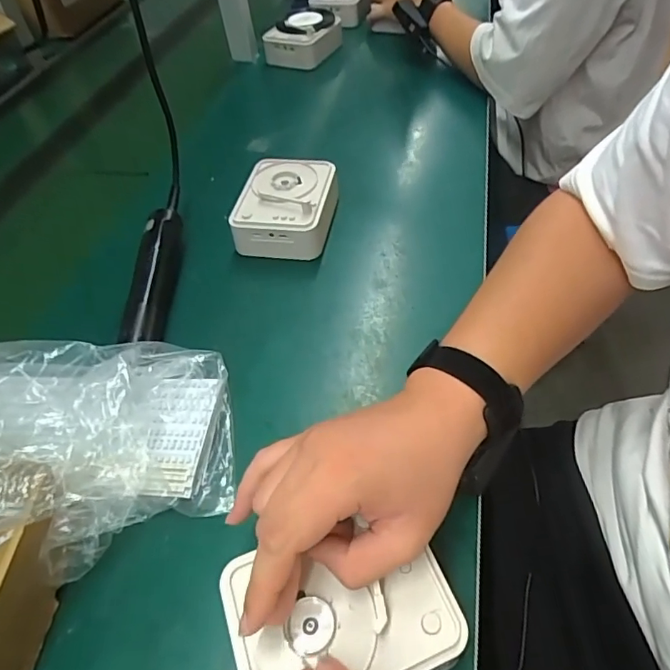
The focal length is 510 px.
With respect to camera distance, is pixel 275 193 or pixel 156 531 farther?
pixel 275 193

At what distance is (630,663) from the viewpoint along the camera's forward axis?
39.0 centimetres

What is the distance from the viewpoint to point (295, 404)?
1.452 feet

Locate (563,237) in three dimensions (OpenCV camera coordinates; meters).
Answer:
(0.174, -0.074, 0.386)

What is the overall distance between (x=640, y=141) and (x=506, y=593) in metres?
0.365

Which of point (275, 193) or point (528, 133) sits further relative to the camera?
point (528, 133)

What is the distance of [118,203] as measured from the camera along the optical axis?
0.728m

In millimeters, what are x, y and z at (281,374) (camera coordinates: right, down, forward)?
(-48, 35, 462)

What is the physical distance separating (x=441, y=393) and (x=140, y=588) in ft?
0.799

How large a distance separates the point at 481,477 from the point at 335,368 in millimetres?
162

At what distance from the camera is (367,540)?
29.3 centimetres

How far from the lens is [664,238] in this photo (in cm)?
33.2

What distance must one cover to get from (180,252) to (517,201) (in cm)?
63.7

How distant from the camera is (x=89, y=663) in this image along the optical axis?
32.8 centimetres

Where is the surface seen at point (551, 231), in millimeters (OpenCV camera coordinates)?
(168, -81, 393)

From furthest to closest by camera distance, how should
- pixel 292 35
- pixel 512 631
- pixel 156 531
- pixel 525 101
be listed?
pixel 292 35 > pixel 525 101 > pixel 512 631 > pixel 156 531

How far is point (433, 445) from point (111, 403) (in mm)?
232

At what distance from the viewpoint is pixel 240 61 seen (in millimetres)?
897

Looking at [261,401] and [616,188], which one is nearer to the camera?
[616,188]

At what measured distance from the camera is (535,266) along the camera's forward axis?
38.3 cm

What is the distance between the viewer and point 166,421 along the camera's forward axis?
420mm

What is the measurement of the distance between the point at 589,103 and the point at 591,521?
1.953ft

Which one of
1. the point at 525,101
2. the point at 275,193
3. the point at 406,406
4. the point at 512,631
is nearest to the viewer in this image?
the point at 406,406
